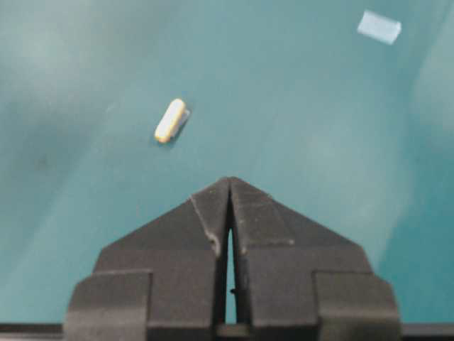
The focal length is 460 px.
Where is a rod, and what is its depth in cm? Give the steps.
Location: (172, 120)
Edge pixels: (161, 142), (183, 102)
Span in the image = √((183 - 161)² + (142 - 102)²) = 46 px
Real span ≈ 2.4 cm
Distance from the camera = focal length · real span / span in the image = 460 · 2.4 / 46 = 24.0 cm
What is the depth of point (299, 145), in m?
0.246
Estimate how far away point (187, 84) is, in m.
0.246
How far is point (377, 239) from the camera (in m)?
0.235
